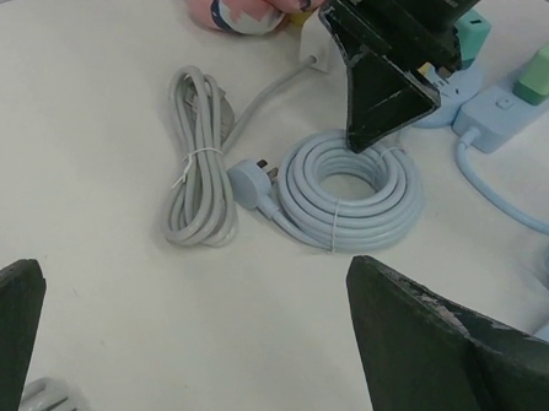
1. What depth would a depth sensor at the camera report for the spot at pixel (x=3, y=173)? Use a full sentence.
Relative to the camera, the spot at pixel (x=3, y=173) sits at a depth of 41 centimetres.
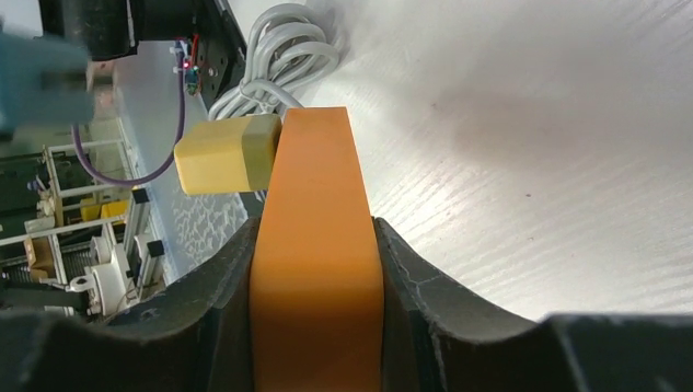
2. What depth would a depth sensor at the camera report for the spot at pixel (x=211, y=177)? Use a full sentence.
Relative to the camera, the spot at pixel (x=211, y=177) sits at a depth of 21 centimetres.
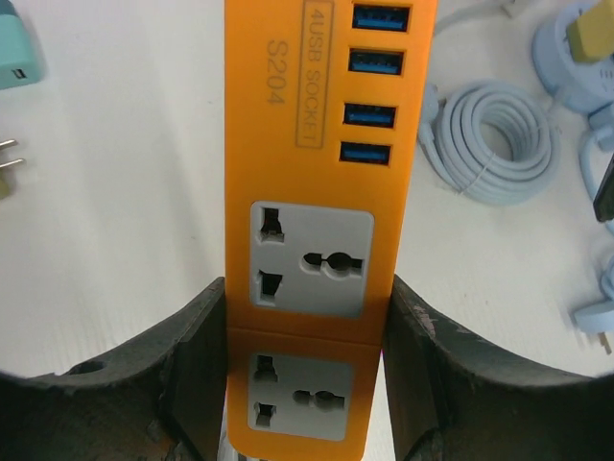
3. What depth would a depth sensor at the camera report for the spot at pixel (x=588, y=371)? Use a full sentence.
Relative to the camera, the spot at pixel (x=588, y=371) sits at a depth of 34 centimetres.
